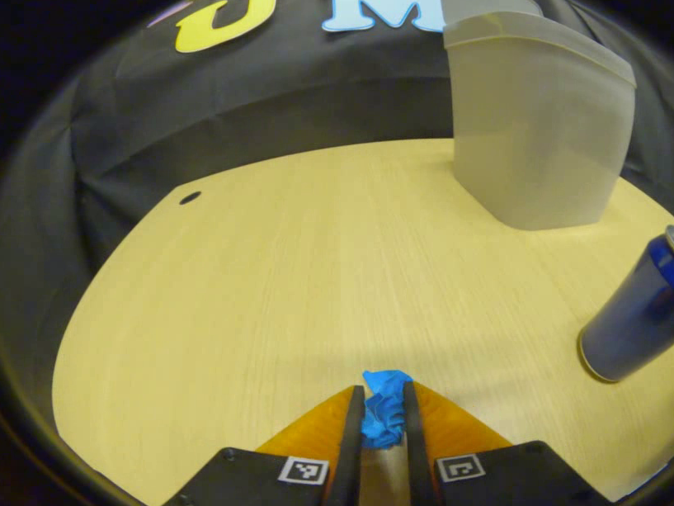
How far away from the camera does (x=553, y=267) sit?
193mm

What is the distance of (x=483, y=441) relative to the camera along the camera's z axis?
0.200 ft

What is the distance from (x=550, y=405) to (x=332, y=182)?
1.383 ft

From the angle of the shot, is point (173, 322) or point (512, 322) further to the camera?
point (173, 322)

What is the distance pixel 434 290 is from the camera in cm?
20.4

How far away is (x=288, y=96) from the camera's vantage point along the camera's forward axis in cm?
54.9

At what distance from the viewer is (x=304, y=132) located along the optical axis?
0.62 meters

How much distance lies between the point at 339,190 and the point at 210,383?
32.6 cm

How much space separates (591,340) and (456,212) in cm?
22.2

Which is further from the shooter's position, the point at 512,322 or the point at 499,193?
the point at 499,193

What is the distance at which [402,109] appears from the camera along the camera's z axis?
22.22 inches

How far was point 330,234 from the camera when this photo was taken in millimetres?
294

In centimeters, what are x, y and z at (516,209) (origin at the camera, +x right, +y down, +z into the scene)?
(18.8, -5.9, 23.2)

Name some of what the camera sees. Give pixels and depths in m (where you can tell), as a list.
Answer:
- blue pop can [648,305]
- grey bin [537,120]: 0.157 m
- wooden desk [314,276]: 0.243 m
- blue crumpled paper [383,410]: 0.111 m

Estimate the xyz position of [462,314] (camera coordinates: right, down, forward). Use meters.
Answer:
(0.095, 0.053, 0.179)

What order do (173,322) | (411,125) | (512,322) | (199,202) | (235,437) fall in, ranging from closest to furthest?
1. (235,437)
2. (512,322)
3. (173,322)
4. (199,202)
5. (411,125)

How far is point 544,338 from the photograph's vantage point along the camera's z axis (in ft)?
0.47

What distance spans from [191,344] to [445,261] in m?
0.25
